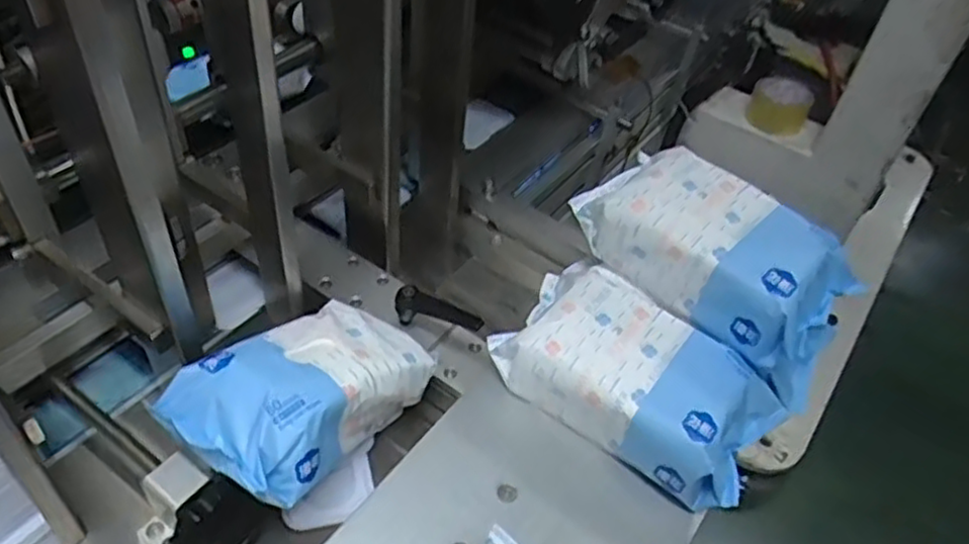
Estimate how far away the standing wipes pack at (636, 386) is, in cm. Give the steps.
Edges: (487, 338), (738, 504)
Physical size ~ 21.1 cm
Apparent size = sqrt((738 - 487)**2 + (504 - 338)**2) = 301 px
Focal length ~ 730 px
Depth = focal length * physical size / apparent size = 730 * 21.1 / 301 = 51.2 cm
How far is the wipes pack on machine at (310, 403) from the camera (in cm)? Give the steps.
Edges: (205, 463), (379, 319)
Physical size ~ 15.0 cm
Apparent size = sqrt((379 - 205)**2 + (463 - 319)**2) = 226 px
Depth = focal length * physical size / apparent size = 730 * 15.0 / 226 = 48.5 cm
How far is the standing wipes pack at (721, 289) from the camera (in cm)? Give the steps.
Edges: (568, 201), (807, 388)
Physical size ~ 21.7 cm
Apparent size = sqrt((807 - 568)**2 + (388 - 201)**2) = 303 px
Depth = focal length * physical size / apparent size = 730 * 21.7 / 303 = 52.3 cm
